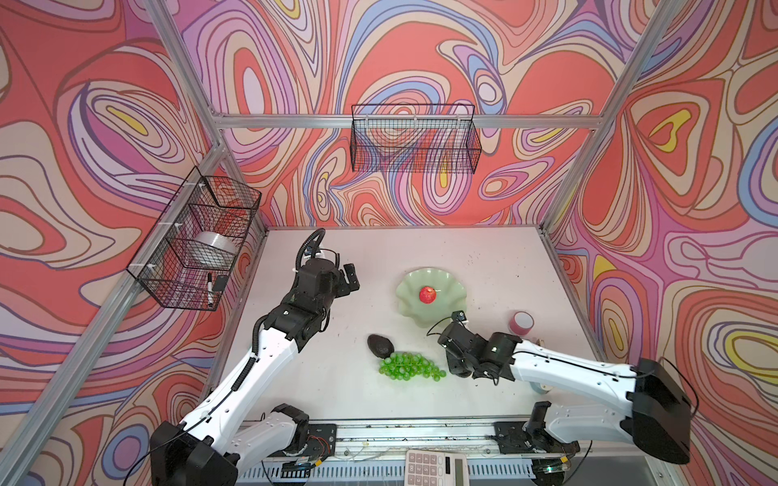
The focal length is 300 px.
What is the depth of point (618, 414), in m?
0.458
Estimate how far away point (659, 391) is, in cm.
46.5
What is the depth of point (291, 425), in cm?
62.2
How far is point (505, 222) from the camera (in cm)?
128.3
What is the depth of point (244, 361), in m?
0.469
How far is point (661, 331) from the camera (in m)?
0.743
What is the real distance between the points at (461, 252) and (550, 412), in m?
0.629
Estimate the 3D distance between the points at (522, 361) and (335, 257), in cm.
42.5
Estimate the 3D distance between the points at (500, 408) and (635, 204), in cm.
67.3
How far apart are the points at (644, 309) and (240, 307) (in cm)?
123.7
